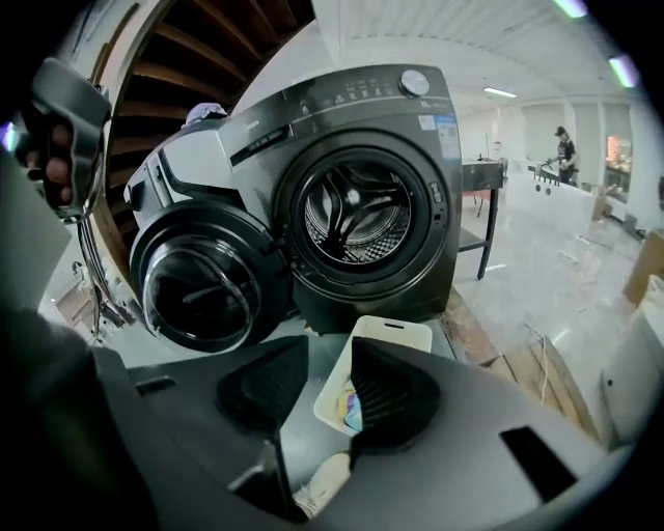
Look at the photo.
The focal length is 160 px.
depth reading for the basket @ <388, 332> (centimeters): 52
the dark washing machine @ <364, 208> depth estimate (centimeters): 80
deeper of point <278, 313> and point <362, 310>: point <362, 310>
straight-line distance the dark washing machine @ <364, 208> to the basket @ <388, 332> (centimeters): 61
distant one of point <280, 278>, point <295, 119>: point <280, 278>
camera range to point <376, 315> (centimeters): 57
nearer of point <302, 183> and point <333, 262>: point <302, 183>
